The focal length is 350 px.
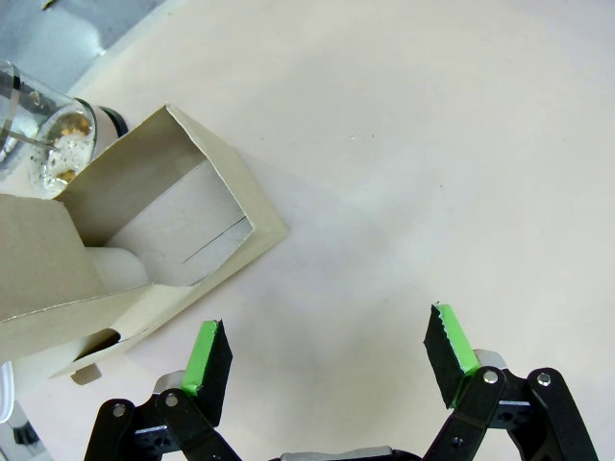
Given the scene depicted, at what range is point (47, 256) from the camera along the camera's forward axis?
0.437 ft

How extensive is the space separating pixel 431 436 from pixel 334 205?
189 mm

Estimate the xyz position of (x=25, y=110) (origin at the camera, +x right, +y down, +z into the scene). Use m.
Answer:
(-0.164, -0.072, 0.145)

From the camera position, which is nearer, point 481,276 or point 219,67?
point 481,276

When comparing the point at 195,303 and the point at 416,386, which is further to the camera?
the point at 195,303

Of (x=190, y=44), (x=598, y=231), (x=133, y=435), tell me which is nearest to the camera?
(x=133, y=435)

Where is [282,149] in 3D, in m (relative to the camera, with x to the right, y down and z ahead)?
(-0.018, -0.063, 0.249)

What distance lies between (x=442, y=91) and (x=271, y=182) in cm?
14.6

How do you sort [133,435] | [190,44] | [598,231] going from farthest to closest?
[190,44] → [598,231] → [133,435]

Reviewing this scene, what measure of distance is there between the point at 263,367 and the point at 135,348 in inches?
4.47

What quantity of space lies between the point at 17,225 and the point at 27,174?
250 millimetres

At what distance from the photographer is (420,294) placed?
0.751 feet

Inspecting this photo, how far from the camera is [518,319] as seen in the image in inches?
8.53

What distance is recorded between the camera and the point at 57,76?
29.3 cm

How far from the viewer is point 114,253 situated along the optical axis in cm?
23.7

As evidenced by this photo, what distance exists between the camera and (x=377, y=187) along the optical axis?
23.7 centimetres

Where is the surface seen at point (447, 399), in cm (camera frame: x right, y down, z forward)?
(4.8, 5.6, 10.4)

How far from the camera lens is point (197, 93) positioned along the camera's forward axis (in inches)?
10.31

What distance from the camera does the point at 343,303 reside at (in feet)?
0.776

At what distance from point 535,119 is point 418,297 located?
0.168 metres

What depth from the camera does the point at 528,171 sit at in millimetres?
220

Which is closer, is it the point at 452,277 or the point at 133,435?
the point at 133,435

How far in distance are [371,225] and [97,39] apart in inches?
13.52
